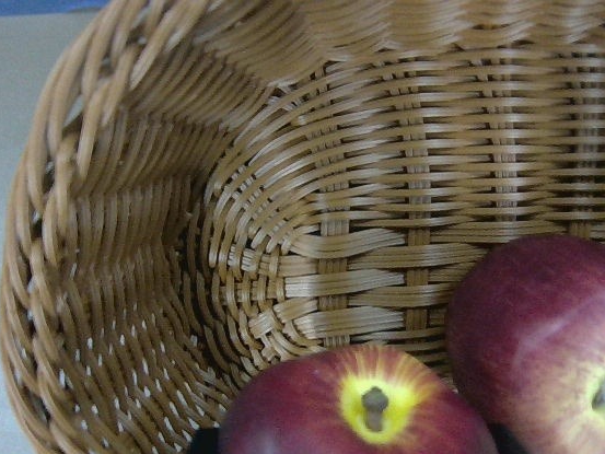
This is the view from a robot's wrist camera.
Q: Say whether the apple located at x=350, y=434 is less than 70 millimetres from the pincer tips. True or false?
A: True.
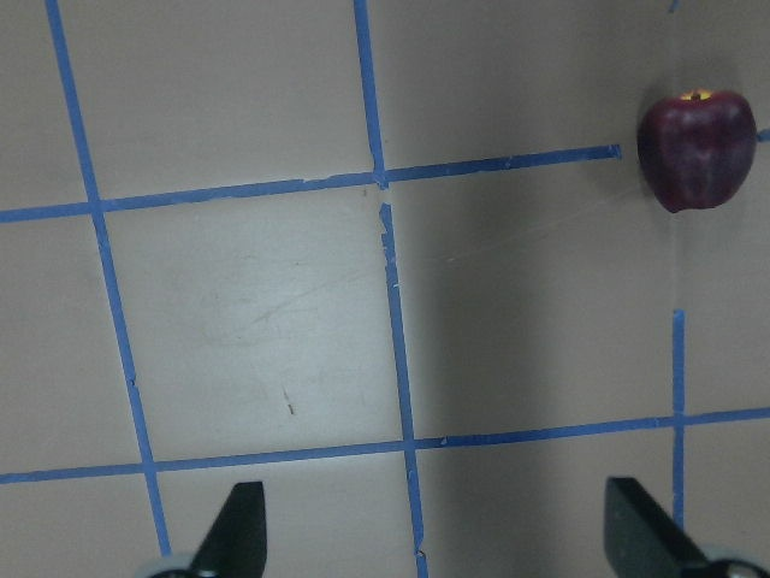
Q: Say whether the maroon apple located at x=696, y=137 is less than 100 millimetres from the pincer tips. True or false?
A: False.
